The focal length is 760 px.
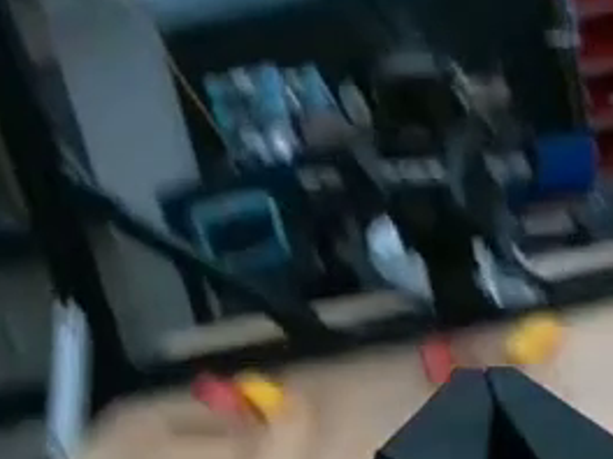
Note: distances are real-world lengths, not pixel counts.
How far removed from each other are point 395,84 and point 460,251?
20.6 cm

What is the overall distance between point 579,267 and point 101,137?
4442mm

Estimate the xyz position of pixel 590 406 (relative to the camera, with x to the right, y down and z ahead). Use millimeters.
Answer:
(201, 125, 502)

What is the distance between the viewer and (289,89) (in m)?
2.808

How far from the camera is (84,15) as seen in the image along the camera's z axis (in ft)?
15.468

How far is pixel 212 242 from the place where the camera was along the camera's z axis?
268.1 cm

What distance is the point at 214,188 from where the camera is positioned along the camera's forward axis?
105.21 inches

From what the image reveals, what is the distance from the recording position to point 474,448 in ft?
0.243

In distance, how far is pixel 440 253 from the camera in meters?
0.715

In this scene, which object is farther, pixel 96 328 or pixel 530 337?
pixel 96 328

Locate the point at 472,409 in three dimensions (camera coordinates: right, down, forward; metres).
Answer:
(0.020, 0.021, 0.085)

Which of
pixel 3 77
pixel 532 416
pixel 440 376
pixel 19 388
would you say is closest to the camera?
pixel 532 416

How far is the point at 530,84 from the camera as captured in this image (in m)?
4.133

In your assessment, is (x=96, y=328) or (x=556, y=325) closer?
(x=556, y=325)

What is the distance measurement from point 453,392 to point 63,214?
69.2cm

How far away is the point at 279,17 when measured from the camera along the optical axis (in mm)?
4364

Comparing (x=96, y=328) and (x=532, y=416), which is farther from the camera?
(x=96, y=328)

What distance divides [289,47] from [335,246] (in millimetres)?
1888

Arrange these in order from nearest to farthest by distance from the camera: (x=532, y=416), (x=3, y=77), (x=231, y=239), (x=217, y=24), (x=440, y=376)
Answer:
(x=532, y=416) < (x=440, y=376) < (x=3, y=77) < (x=231, y=239) < (x=217, y=24)

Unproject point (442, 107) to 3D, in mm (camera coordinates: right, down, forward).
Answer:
(104, -92, 565)

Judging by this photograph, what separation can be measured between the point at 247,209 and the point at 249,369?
1.914m

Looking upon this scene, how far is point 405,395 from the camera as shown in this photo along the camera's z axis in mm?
606

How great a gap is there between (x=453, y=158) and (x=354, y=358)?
0.259 meters
